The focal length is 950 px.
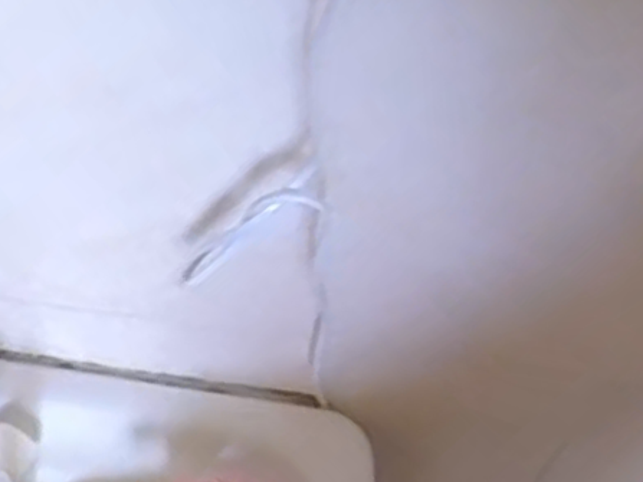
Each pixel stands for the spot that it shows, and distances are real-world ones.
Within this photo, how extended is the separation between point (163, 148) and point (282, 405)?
0.199 meters

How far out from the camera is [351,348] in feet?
1.740

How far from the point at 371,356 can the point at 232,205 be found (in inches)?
5.19

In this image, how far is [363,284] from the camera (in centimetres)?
49.3

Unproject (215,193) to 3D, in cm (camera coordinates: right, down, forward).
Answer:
(-5.1, -2.3, 45.3)

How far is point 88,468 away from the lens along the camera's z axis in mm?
531

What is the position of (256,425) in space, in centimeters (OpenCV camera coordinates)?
(-3.8, 10.8, 55.7)

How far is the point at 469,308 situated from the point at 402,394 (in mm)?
74

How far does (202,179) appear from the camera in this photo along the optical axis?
0.447 m

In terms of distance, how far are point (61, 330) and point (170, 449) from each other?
3.74 inches

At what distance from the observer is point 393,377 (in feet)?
1.806

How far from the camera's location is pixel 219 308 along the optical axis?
516mm

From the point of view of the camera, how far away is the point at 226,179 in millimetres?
446

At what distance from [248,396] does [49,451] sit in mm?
122

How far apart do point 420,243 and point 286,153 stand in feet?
0.280

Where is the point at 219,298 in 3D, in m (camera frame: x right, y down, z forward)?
(-0.055, 0.031, 0.509)

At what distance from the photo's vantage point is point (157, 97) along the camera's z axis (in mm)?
413

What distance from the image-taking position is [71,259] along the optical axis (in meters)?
0.493
